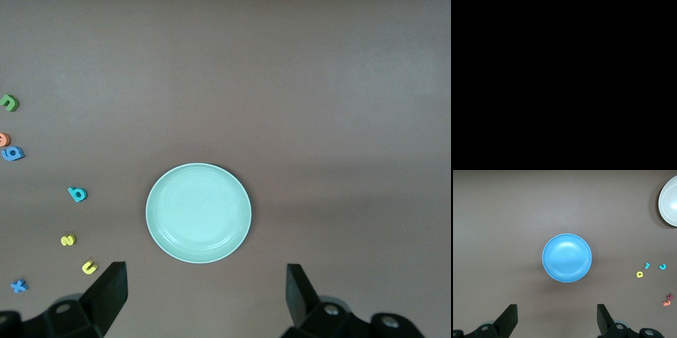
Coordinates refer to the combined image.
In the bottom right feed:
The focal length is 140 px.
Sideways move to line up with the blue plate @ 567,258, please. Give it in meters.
0.014 m to the right

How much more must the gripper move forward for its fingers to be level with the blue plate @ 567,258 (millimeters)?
~401 mm

